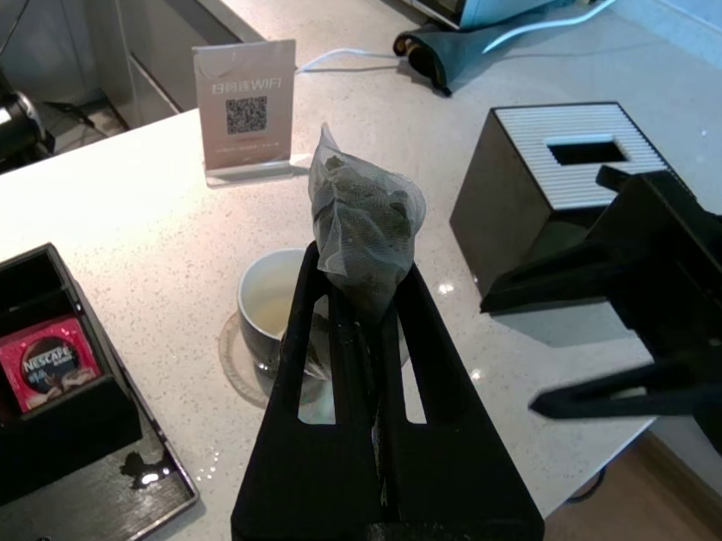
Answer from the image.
### Compared with pixel <380, 31>, is pixel <29, 334> closer to the camera? Answer yes or no.
yes

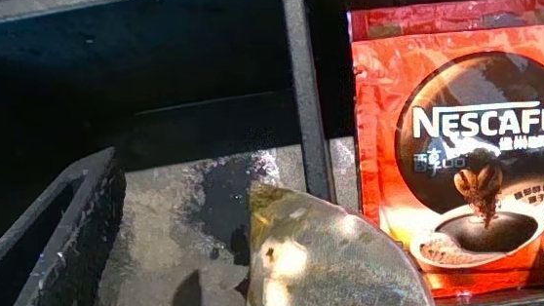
### Compared with pixel <143, 239>, is the black organiser box at <308, 41> closer to the camera? Answer yes or no.
yes

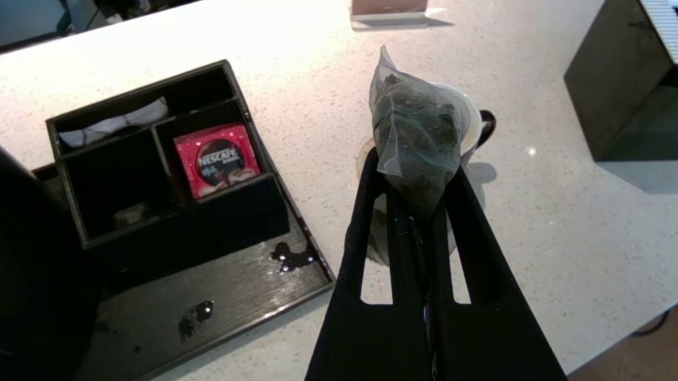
### Compared with the tea bag at <416, 123>, is pixel <555, 184> closer to the camera? Answer yes or no.
no

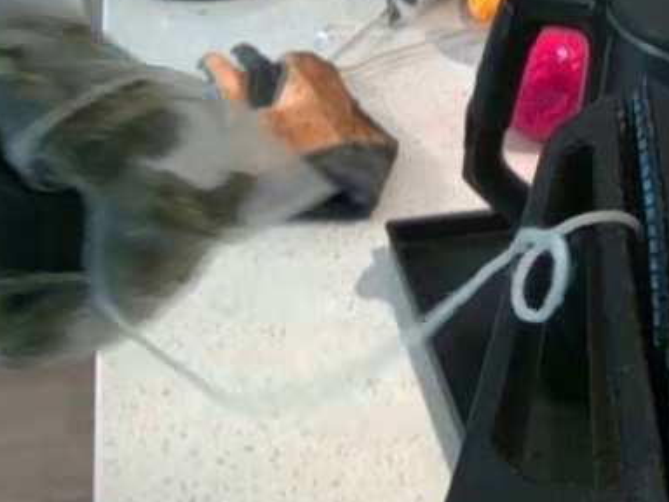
### Compared with pixel <640, 2>, is pixel <631, 156> closer to the camera? Answer yes or no.
yes

